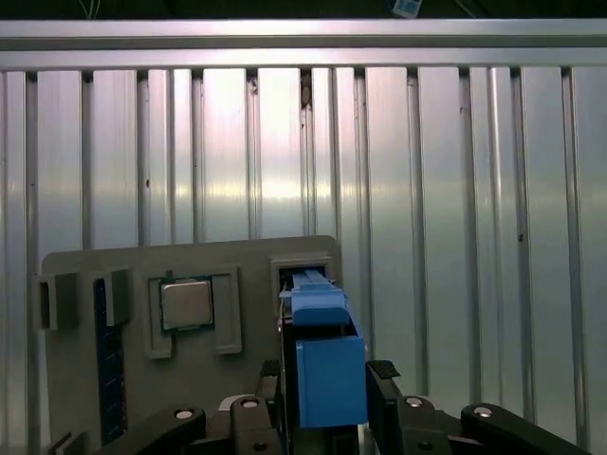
What's the minimum gripper opening that fits around the small square chip near (186, 303) in centimeters? Roughly is fine. 3 cm
Identify whichever of the disk near (319, 303) and the small square chip near (186, 303) lies farther from the camera. the small square chip
Roughly how far is the tray near (190, 261) from the disk near (319, 303) in the actual scene in centimeters? Roughly is fine. 17 cm
